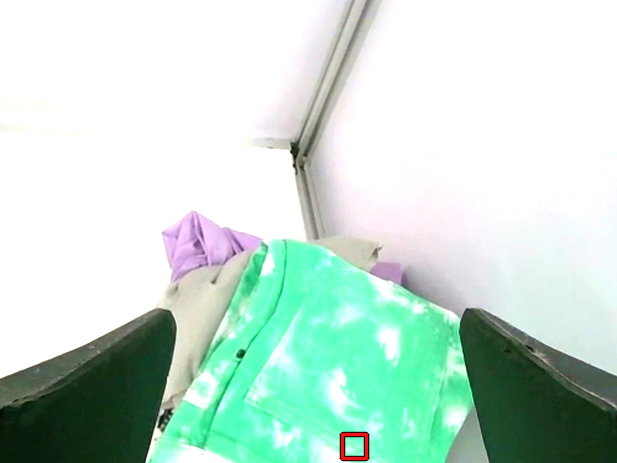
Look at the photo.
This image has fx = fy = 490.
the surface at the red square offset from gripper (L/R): right: 2.4 cm
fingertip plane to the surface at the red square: 4.4 cm
